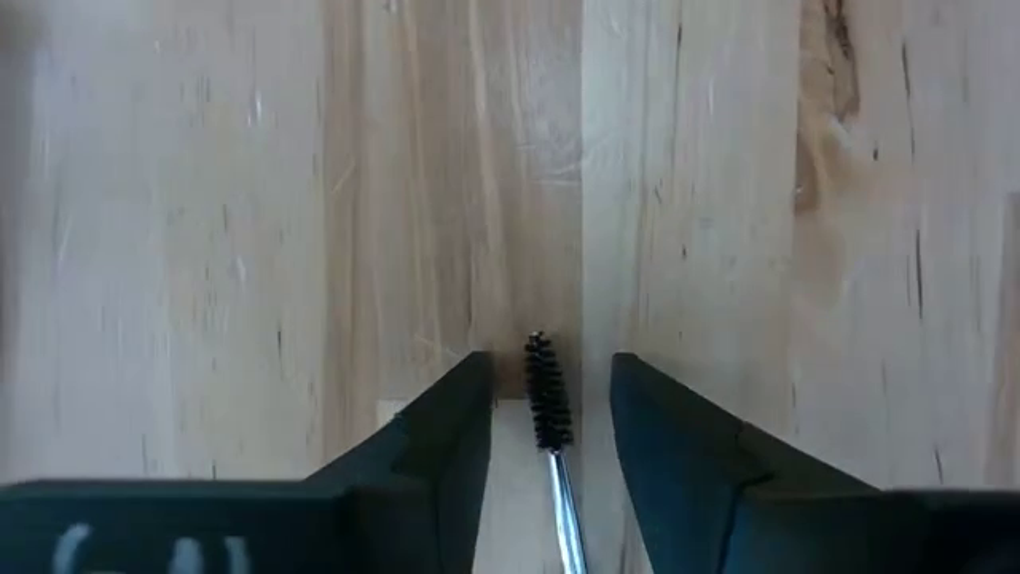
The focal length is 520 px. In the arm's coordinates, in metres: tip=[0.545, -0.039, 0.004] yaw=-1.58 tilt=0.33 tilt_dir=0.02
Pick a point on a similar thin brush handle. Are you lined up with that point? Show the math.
Similar thin brush handle: pixel (568, 526)
Spot straight below the gripper: (561, 381)
Error right in the image: about 0.000 m
Error up in the image: about -0.025 m
Image right, in the arm's axes = (cos(yaw), sin(yaw)) = (cos(-1.58), sin(-1.58)) = (-0.009, -1.000)
Image up, in the arm's axes = (-sin(yaw), cos(yaw)) = (1.000, -0.009)
Move = error right * image right + error up * image up = 0.000 * (-0.009, -1.000) + (-0.025) * (1.000, -0.009) = (-0.025, 0.000) m
Goal = tip + move = (0.545, -0.039) + (-0.025, 0.000) = (0.520, -0.039) m
Distance to move = sqrt((-0.025)^2 + 0.000^2) = 0.025 m
Lined up (within 0.02 m)? 0.025 >= 0.02, so no
